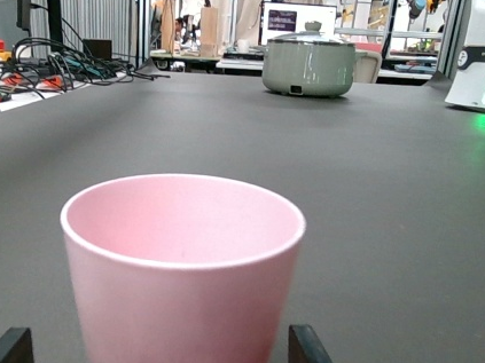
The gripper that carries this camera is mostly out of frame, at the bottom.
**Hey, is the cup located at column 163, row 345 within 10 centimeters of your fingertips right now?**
yes

